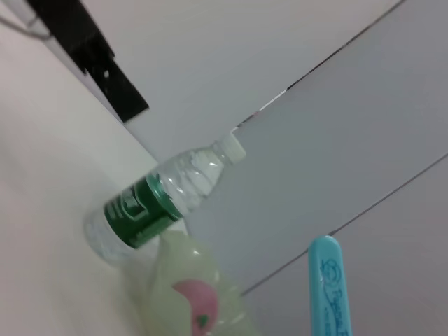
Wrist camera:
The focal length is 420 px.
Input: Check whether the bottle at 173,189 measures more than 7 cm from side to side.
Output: no
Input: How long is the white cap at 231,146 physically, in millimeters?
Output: The longest side of the white cap at 231,146 is approximately 29 mm.
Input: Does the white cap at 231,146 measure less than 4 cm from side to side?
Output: yes
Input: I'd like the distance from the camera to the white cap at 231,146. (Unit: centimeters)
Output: The distance from the camera to the white cap at 231,146 is 41.8 cm.
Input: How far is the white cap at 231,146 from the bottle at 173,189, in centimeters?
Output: The estimated distance from the bottle at 173,189 to the white cap at 231,146 is 7.1 cm.
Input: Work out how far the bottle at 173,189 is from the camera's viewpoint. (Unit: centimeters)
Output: The estimated depth of the bottle at 173,189 from the camera is 41.4 cm.
